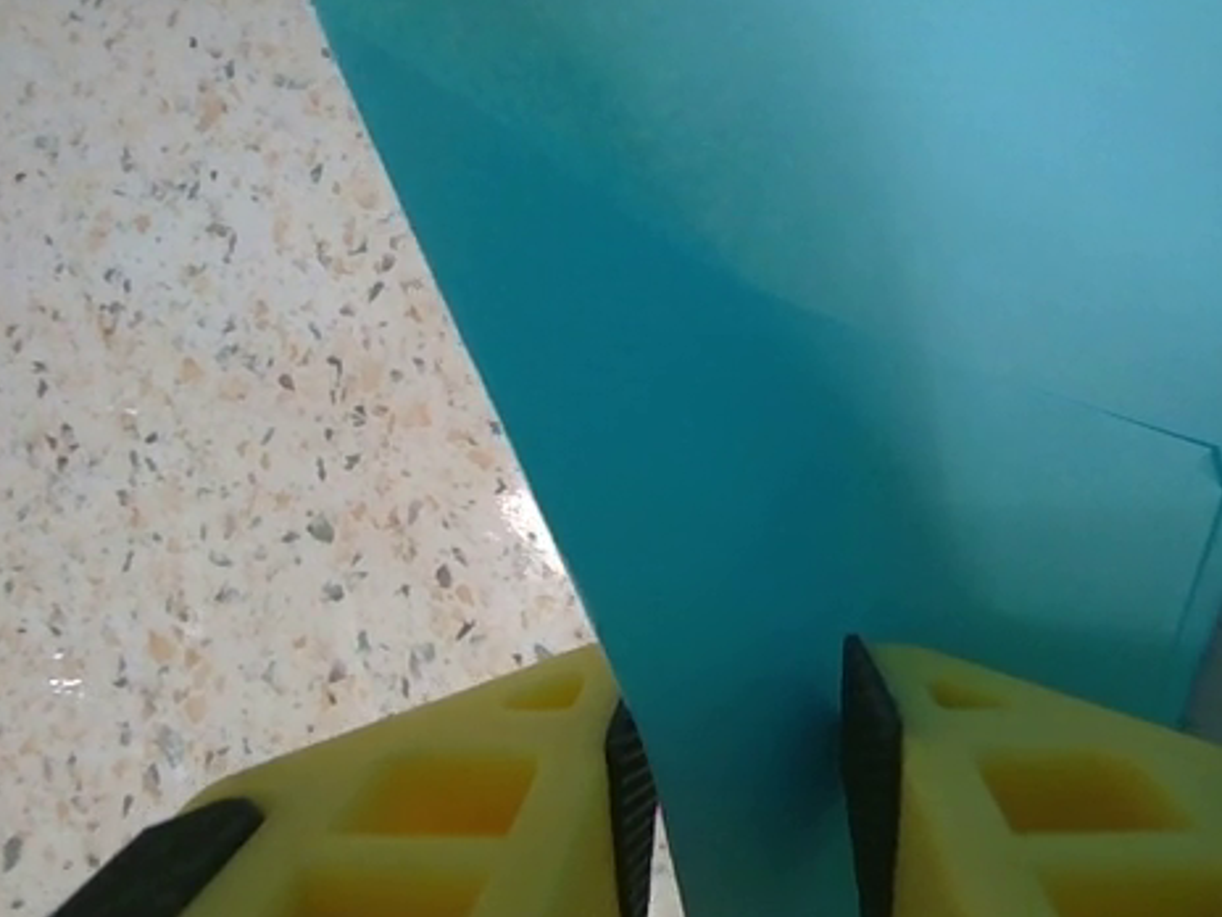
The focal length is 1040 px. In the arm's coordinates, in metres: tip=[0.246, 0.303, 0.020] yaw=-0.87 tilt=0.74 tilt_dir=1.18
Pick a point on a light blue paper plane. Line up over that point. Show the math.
Light blue paper plane: at (880, 88)
Going straight down, the gripper lands at: (751, 694)
Error right in the picture: about 0.015 m
Error up in the picture: about 0.054 m
Picture right, in the arm's axes = (cos(yaw), sin(yaw)) = (cos(-0.87), sin(-0.87)) = (0.645, -0.764)
Picture up, in the arm's axes = (-sin(yaw), cos(yaw)) = (0.764, 0.645)
Move = error right * picture right + error up * picture up = 0.015 * (0.645, -0.764) + 0.054 * (0.764, 0.645) = (0.051, 0.023) m
Goal = tip + move = (0.246, 0.303) + (0.051, 0.023) = (0.297, 0.326) m
Length of the move = sqrt(0.051^2 + 0.023^2) = 0.056 m
Lined up before the move (within 0.02 m)? 0.056 >= 0.02, so no
